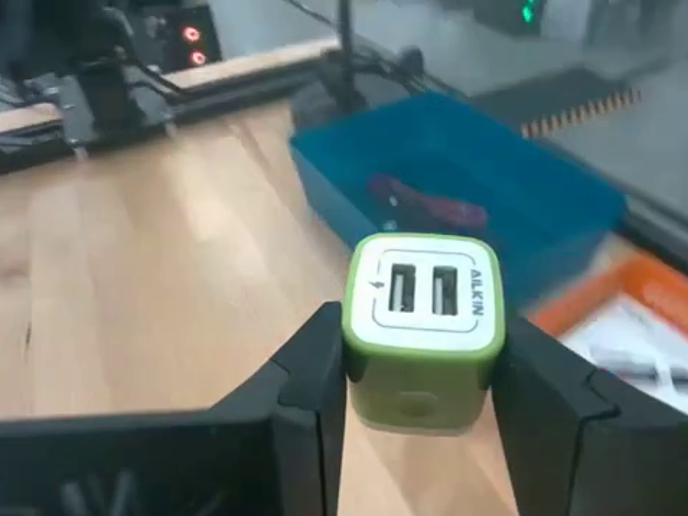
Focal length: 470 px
- Estimate the depth separation of point (557, 26) relative to point (264, 97). I need it in mm. No need to be exact.
- 2597 mm
- Depth of point (589, 179) from the viewer, in mm? No need to be exact.
- 372 mm
- Does point (28, 297) appear deeper in the image than point (248, 183)?
- no
- Work out how far point (684, 137) is from the camera's viewpoint. I need it in mm. No need to be exact.
- 2145 mm
- For this image, determine the depth of point (551, 180). I need it in mm. No need to be exact.
- 409 mm
